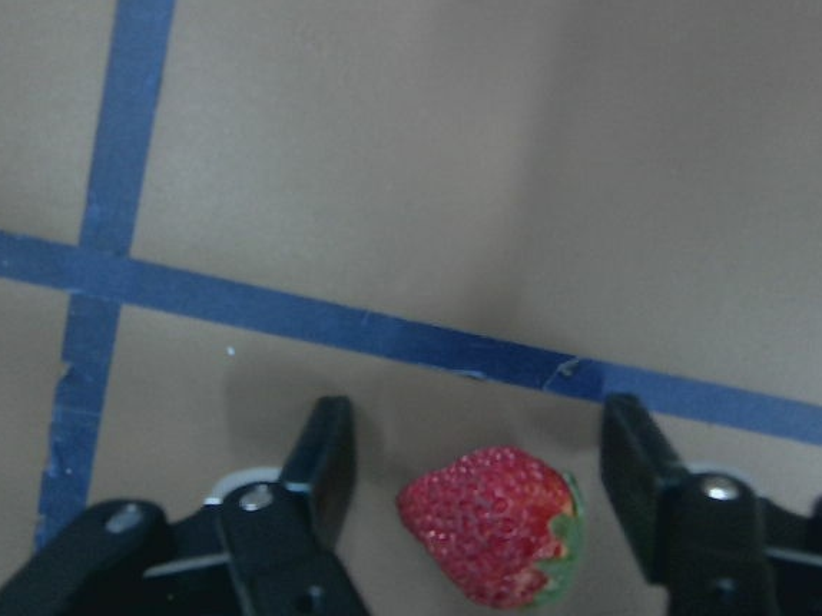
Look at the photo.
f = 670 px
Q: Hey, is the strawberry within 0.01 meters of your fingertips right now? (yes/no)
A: no
